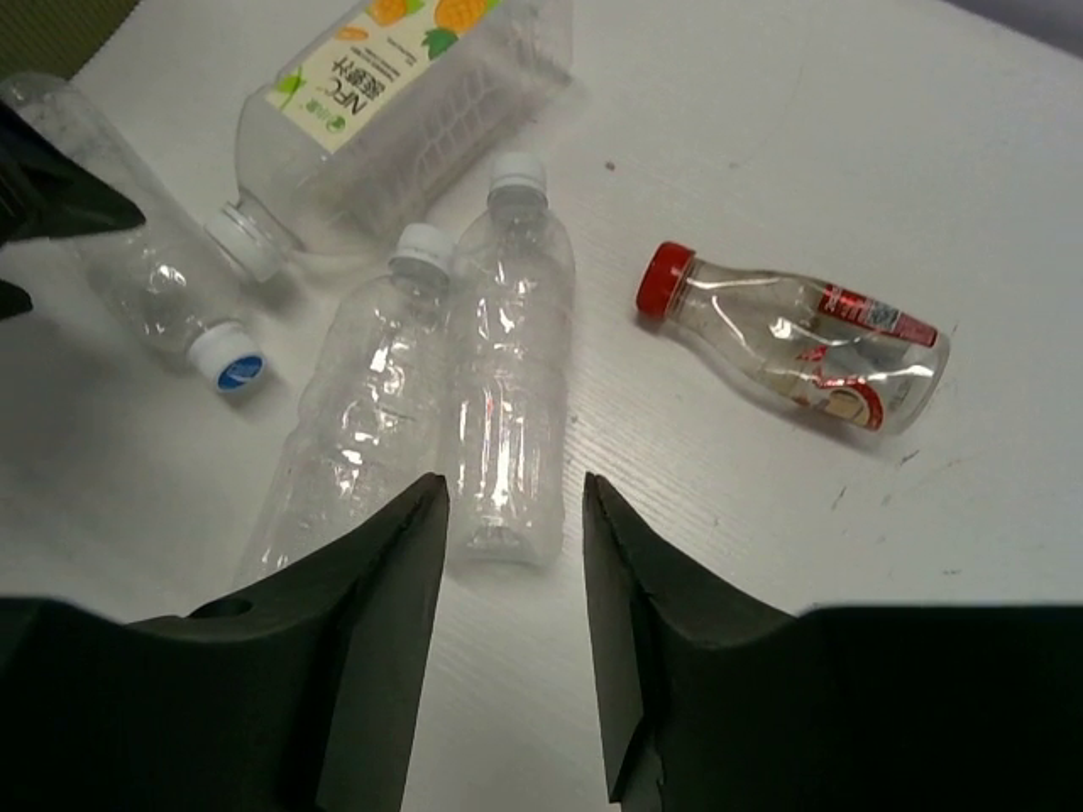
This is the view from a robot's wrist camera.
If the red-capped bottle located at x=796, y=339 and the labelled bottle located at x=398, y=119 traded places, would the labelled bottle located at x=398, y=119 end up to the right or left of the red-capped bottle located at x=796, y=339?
Right

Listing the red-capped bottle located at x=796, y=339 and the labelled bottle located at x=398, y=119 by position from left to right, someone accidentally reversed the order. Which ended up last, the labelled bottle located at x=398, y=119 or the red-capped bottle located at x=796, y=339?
The labelled bottle

